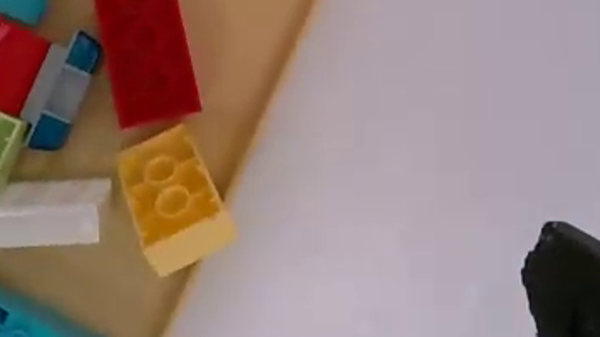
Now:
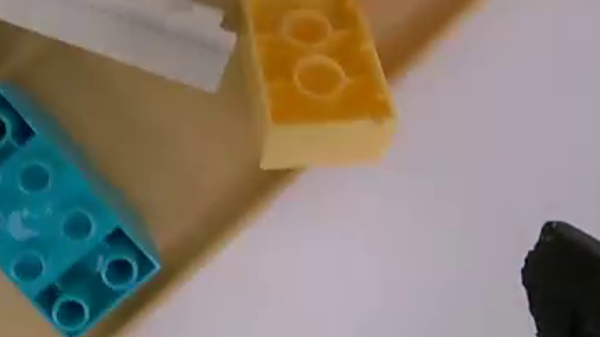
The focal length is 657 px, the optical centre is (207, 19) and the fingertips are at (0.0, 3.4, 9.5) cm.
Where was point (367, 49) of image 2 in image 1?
[200, 168]
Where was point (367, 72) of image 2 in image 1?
[204, 185]
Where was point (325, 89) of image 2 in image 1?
[178, 209]
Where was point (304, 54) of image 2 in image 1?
[161, 189]
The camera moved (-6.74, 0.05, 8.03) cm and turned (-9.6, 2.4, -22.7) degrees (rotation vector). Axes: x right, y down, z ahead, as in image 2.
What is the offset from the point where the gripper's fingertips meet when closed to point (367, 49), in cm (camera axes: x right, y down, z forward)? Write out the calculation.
Match in image 1: (200, 168)
Lens distortion: small
Corrected for the turn = (200, 168) rotated by (9.6, -2.4, 22.7) degrees = (139, 39)
Parallax in x = 139 - 367 = -228 px
Pixels from centre = 139 - 207 = -68 px
Depth = (focal length * move right - pixels from centre * move ahead) / parallax = (657 * (-6.74) - (-68) * 8.03) / (-228) = (-4428.18 - (-546.04)) / (-228) = -3882.14 / (-228) = 17.0 cm
Right of the camera = (x - centre x) * depth / focal length = (367 - 207) * 17.0 / 657 = 4.1 cm
Down from the camera = (y - centre y) * depth / focal length = (49 - 19) * 17.0 / 657 = 0.8 cm
From the fingertips = (right, down, depth) - fingertips = (4.1, 0.8, 17.0) - (0.0, 3.4, 9.5) = (4.1, -2.6, 7.5) cm
Would closing now pinch that exact spot? no
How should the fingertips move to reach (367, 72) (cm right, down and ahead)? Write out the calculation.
Match in image 1: (204, 185)
Lens distortion: small
Corrected for the turn = (204, 185) rotated by (9.6, -2.4, 22.7) degrees = (136, 56)
Parallax in x = 136 - 367 = -231 px
Pixels from centre = 136 - 207 = -71 px
Depth = (focal length * move right - pixels from centre * move ahead) / parallax = (657 * (-6.74) - (-71) * 8.03) / (-231) = (-4428.18 - (-570.13)) / (-231) = -3858.05 / (-231) = 16.7 cm
Right of the camera = (x - centre x) * depth / focal length = (367 - 207) * 16.7 / 657 = 4.1 cm
Down from the camera = (y - centre y) * depth / focal length = (72 - 19) * 16.7 / 657 = 1.3 cm
From the fingertips = (right, down, depth) - fingertips = (4.1, 1.3, 16.7) - (0.0, 3.4, 9.5) = (4.1, -2.1, 7.2) cm
Would closing now pinch that exact spot? no
